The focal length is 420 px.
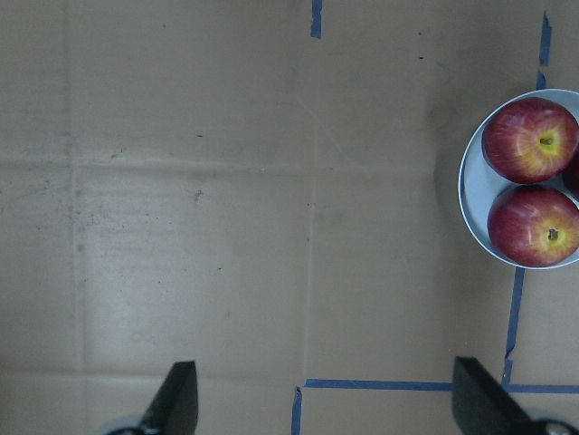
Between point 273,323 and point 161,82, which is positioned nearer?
point 161,82

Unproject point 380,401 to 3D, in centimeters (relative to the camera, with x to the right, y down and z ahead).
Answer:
(10.1, 20.6, 47.4)

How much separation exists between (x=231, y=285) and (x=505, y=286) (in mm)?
298

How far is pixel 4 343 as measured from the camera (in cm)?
45.5

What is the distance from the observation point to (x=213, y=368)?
0.465m

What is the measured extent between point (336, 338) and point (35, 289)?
32.8 centimetres

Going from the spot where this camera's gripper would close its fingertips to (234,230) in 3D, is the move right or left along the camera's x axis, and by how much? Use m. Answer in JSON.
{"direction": "left", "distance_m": 0.071}

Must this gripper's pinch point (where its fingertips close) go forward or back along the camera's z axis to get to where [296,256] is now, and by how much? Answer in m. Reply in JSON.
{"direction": "forward", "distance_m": 0.288}

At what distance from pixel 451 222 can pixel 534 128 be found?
12.3 centimetres

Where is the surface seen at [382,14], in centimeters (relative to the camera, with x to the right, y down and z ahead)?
(9.1, -20.3, 41.6)

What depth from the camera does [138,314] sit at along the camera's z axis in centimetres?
45.4

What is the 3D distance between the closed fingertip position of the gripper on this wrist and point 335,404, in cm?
35.0

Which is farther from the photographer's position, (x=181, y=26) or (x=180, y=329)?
(x=180, y=329)

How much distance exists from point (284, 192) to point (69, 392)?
32.7cm

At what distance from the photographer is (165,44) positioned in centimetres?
41.6

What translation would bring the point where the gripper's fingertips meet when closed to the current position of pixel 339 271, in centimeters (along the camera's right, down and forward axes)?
(4.1, -0.1, 29.1)

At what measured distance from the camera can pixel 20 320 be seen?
1.482 ft

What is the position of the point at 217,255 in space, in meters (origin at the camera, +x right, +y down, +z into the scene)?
(-0.078, 0.038, 0.447)

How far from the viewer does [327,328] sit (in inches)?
18.13

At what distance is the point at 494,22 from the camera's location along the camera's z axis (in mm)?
418

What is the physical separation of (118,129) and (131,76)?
0.054m

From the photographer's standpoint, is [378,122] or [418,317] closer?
[378,122]

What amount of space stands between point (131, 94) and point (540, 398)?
557 mm

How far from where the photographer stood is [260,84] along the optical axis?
0.423 metres

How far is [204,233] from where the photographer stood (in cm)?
44.3
